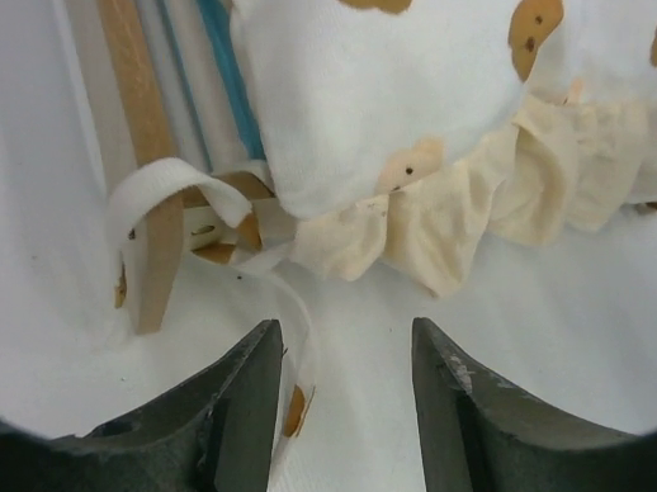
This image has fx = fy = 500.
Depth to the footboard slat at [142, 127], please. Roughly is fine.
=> About 16 centimetres from the camera.
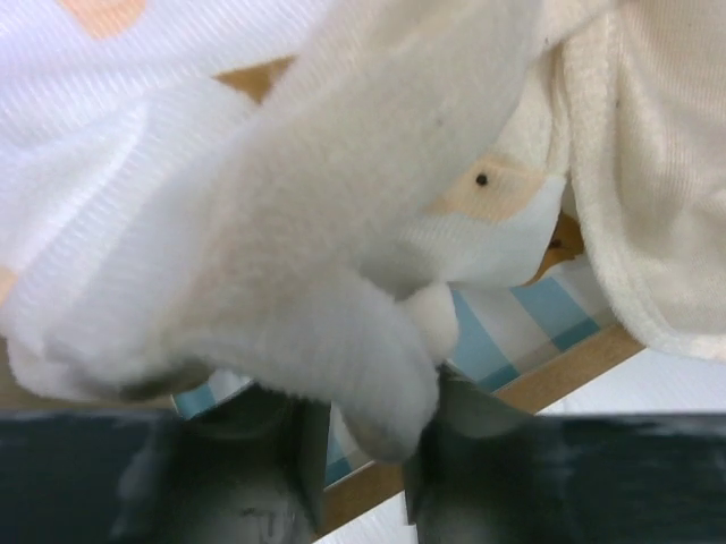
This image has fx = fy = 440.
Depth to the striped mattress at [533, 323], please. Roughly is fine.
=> About 19 centimetres from the camera.
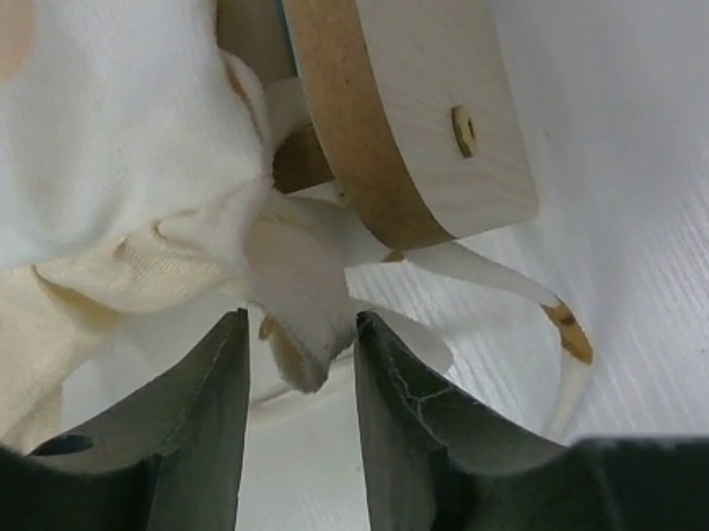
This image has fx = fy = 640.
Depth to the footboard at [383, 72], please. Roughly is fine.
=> About 10 centimetres from the camera.
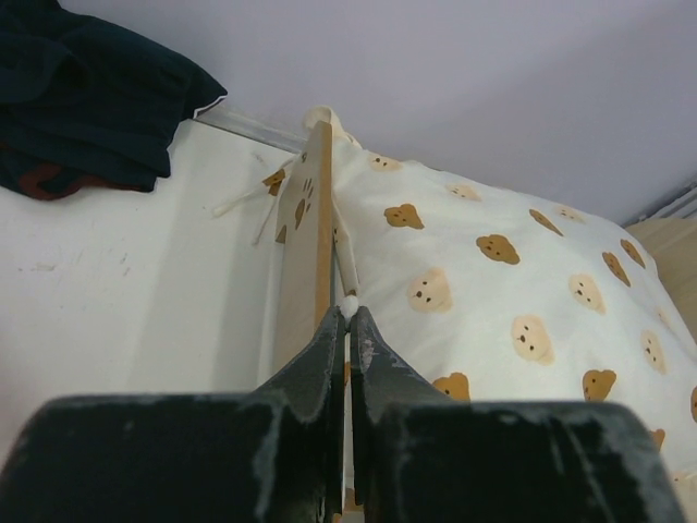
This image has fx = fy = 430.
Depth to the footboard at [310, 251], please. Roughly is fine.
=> About 36 centimetres from the camera.
